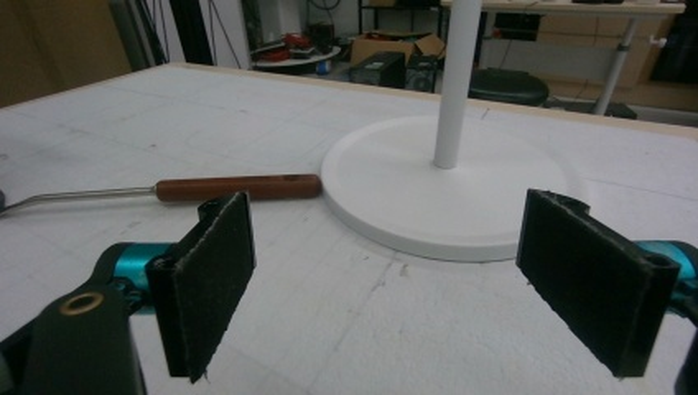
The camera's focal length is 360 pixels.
Query: Which is further into the scene, the point at x=214, y=223 or the point at x=376, y=45?
Result: point at x=376, y=45
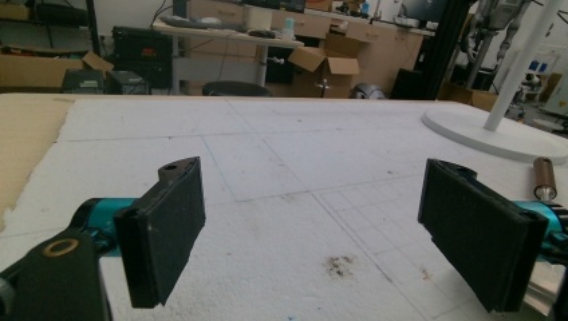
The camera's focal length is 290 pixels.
Query: Which is further into the scene, the point at x=58, y=62 or the point at x=107, y=83?
Result: point at x=58, y=62
